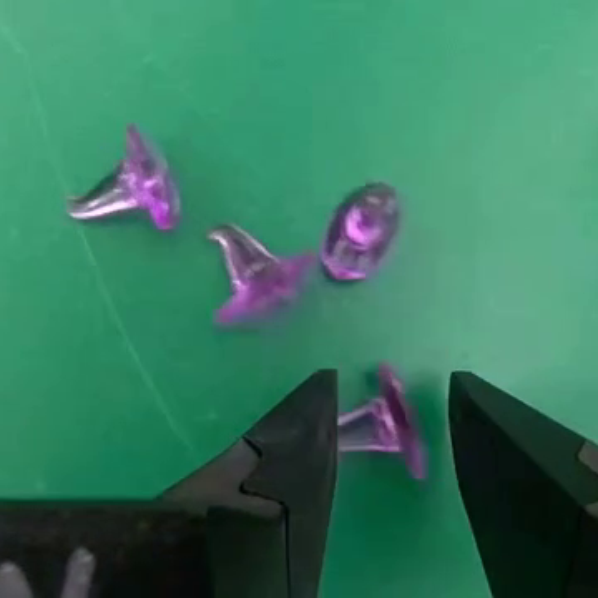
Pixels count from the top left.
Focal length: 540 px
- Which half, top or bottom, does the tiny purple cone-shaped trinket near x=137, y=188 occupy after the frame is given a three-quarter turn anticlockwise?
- Top
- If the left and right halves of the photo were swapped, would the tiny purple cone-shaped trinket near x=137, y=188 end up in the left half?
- No
